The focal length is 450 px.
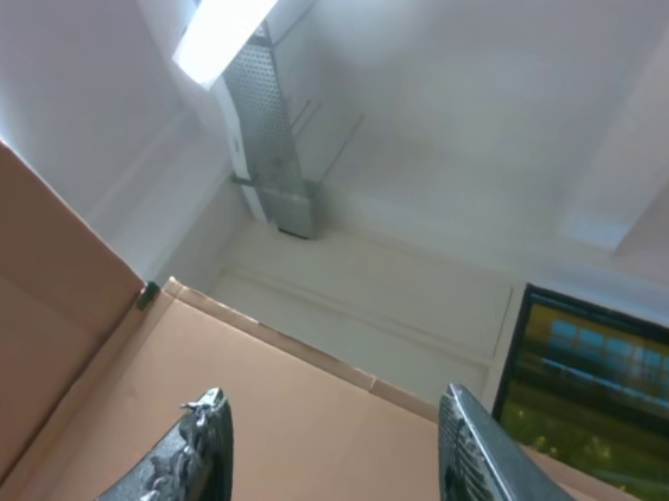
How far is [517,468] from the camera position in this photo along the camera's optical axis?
0.062 metres

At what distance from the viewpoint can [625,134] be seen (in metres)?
1.722

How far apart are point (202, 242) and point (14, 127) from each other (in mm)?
1187

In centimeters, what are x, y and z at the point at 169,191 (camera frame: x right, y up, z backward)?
(-106.6, 38.3, -295.3)

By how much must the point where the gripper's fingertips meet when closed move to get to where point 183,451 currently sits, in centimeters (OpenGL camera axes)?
(-2.4, 0.5, 2.9)

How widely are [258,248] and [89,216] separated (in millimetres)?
1084

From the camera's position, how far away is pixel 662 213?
1.971 meters

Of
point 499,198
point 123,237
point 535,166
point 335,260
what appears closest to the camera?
point 535,166

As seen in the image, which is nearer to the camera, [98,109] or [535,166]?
[535,166]

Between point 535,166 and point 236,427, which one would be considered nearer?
point 236,427

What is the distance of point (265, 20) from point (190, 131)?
1.530 meters

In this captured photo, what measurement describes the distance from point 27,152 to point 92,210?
1.721ft

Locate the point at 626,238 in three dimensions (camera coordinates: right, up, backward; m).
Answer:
(1.447, 0.059, -2.181)

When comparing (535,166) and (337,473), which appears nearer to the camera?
(337,473)

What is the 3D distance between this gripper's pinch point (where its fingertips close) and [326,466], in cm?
84.1

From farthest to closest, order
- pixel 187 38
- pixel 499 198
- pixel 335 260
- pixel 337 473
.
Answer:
pixel 335 260, pixel 499 198, pixel 187 38, pixel 337 473

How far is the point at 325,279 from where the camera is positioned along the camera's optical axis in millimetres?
3079

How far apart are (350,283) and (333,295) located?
0.463 feet

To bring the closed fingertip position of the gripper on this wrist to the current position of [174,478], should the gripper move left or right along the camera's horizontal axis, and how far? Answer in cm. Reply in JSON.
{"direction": "left", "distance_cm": 2.4}

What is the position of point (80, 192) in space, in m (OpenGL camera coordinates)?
(-1.430, 0.326, -2.574)

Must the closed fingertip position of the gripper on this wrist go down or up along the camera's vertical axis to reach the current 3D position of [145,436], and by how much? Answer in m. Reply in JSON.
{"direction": "down", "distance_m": 0.330}

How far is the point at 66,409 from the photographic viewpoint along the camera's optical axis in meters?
0.861

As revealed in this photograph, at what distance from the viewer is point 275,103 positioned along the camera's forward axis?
2.208m

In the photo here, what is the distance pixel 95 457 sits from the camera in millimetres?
874

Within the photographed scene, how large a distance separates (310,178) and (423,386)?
4.694 ft

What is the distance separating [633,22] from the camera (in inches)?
55.93

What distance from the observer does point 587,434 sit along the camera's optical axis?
244.2 cm
